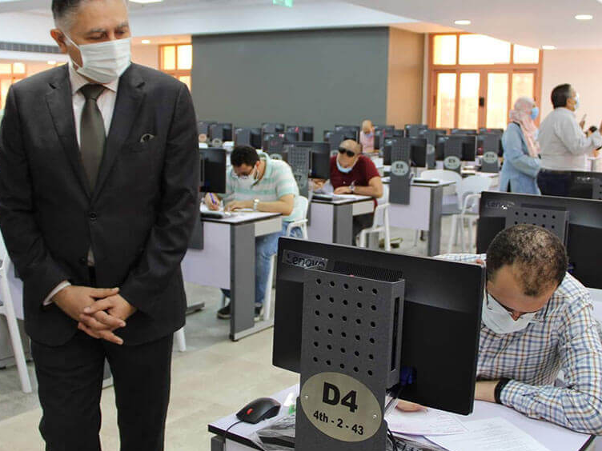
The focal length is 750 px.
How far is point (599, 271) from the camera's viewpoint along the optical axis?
2.64 m

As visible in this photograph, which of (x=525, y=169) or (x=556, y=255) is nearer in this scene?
(x=556, y=255)

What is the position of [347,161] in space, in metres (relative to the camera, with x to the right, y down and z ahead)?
(0.41, -0.56, 6.57)

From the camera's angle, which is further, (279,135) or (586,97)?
(586,97)

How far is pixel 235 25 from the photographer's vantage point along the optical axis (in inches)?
651

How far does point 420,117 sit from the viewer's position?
17.3 metres

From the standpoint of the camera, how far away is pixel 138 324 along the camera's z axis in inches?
78.4

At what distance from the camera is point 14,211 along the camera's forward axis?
1892 millimetres

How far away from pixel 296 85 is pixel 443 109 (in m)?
3.40

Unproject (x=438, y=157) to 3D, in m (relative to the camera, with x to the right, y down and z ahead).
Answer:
(1.89, -0.93, 10.35)

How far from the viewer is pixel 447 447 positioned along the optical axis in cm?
159

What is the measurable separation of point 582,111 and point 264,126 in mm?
6649

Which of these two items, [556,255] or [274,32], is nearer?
[556,255]

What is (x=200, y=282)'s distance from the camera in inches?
195

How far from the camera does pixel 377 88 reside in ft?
52.1

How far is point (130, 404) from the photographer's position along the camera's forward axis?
6.94 ft

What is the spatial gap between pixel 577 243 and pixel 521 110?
11.1 feet

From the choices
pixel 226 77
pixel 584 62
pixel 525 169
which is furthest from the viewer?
pixel 226 77

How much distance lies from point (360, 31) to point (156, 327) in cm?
1471

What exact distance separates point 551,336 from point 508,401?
229mm

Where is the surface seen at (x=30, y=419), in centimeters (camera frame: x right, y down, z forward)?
(-127, 91, 350)

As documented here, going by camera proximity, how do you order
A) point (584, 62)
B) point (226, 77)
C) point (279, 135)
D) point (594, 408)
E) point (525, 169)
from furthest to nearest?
point (226, 77) > point (584, 62) > point (279, 135) > point (525, 169) > point (594, 408)

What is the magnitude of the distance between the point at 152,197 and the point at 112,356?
1.49ft
